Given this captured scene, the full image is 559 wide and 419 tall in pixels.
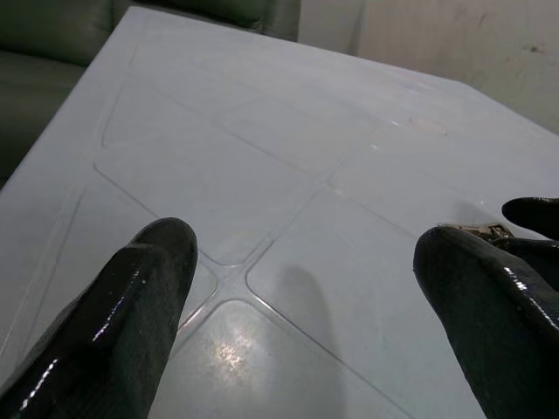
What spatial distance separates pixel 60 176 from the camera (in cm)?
17.1

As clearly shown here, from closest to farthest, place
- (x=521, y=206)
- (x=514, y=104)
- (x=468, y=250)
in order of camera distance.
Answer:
(x=468, y=250)
(x=521, y=206)
(x=514, y=104)

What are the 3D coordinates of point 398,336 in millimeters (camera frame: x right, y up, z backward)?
(47, -52, -144)

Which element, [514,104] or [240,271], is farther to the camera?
[514,104]

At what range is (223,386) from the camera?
0.11m

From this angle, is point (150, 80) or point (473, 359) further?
point (150, 80)

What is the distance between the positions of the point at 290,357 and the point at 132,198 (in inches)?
4.15

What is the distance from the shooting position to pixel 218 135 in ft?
0.84

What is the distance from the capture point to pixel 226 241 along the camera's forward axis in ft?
0.54

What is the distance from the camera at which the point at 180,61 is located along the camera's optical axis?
40.5 cm

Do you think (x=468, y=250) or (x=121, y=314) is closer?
(x=121, y=314)

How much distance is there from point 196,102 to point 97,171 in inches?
5.60

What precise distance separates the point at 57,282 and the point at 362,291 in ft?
0.39

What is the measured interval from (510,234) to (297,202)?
14.4cm

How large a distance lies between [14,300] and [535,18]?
119.4cm

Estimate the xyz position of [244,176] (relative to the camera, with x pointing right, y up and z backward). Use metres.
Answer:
(-0.024, 0.019, -0.216)

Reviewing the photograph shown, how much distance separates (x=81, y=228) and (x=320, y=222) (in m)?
0.11

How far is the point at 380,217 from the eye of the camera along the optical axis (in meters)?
0.22

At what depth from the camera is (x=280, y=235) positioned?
0.581ft

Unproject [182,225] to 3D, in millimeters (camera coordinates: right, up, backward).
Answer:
(-28, -5, -100)

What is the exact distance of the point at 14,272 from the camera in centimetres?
12.0

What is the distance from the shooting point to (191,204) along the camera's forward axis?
0.589 feet

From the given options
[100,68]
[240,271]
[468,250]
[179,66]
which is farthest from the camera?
[179,66]
